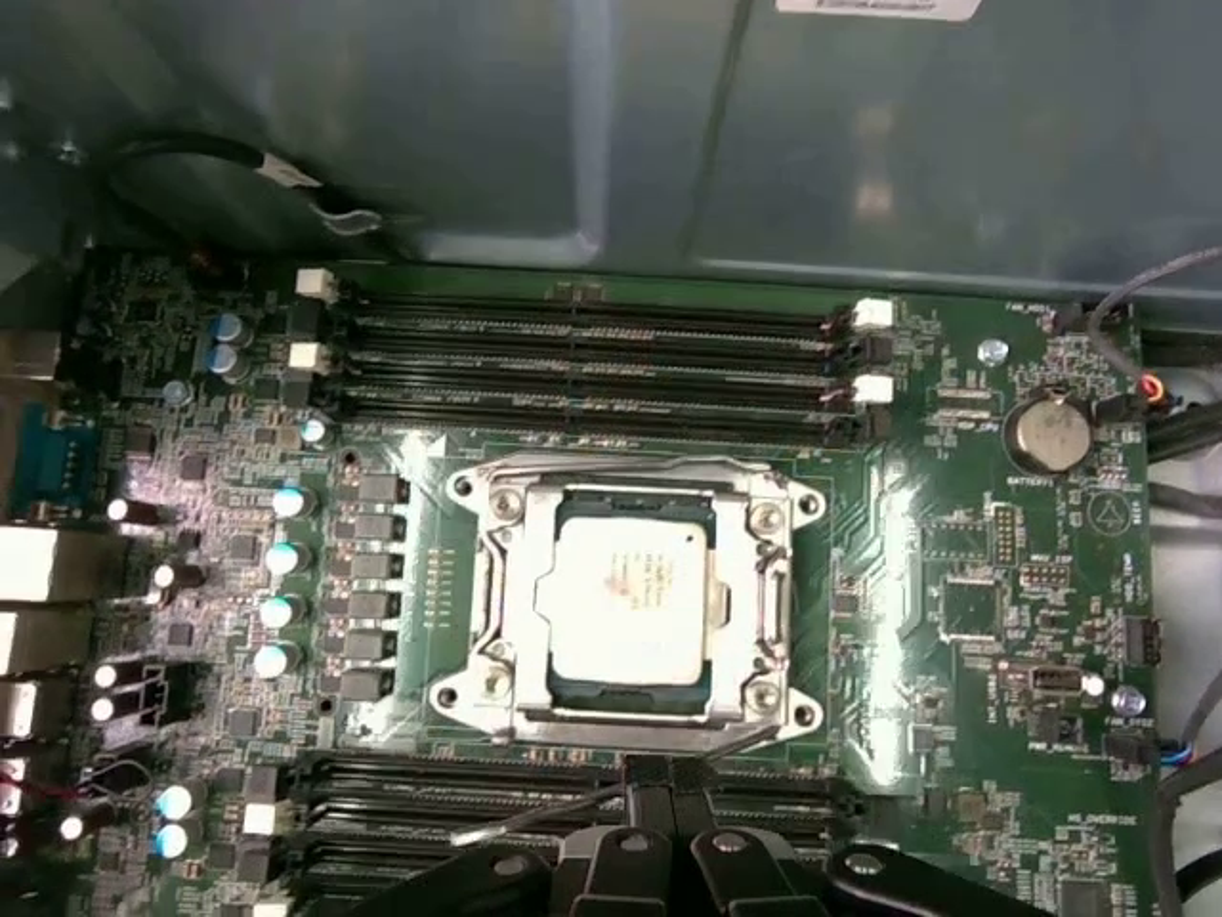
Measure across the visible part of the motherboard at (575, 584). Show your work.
True size: about 28.3 cm
Endpoints: (111, 584), (1150, 584)
Size in the image = 1150 - 111 = 1039 px
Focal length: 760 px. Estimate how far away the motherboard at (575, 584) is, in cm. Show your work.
Distance = focal length * true size / size in the image = 760 * 28.3 / 1039 = 20.7 cm
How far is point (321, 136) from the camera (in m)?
0.163
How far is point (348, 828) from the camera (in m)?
0.191
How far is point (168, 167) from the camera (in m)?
0.169
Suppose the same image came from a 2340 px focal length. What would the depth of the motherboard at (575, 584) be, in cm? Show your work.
Distance = focal length * true size / size in the image = 2340 * 28.3 / 1039 = 63.7 cm
